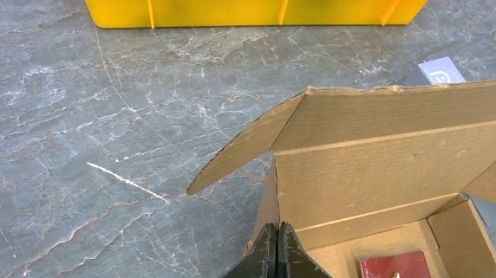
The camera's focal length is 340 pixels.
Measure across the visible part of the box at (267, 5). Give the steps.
Actual size: about 33.9 cm
Opposite edges: (87, 5), (424, 5)
Apparent size = 424 - 87 = 337 px
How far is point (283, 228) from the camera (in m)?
0.141
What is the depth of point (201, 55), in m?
0.322
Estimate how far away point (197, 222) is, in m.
0.263
